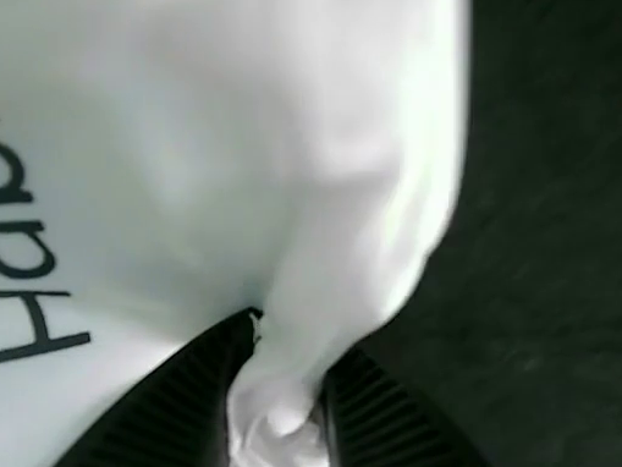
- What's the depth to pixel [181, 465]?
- Somewhere near 94 millimeters.
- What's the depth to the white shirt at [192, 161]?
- Somewhere near 117 millimeters.
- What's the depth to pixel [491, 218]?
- Somewhere near 117 millimeters.
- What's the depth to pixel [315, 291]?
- Somewhere near 128 millimeters.
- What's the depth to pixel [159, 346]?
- Somewhere near 135 millimeters.
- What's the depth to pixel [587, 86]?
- Somewhere near 101 millimeters.
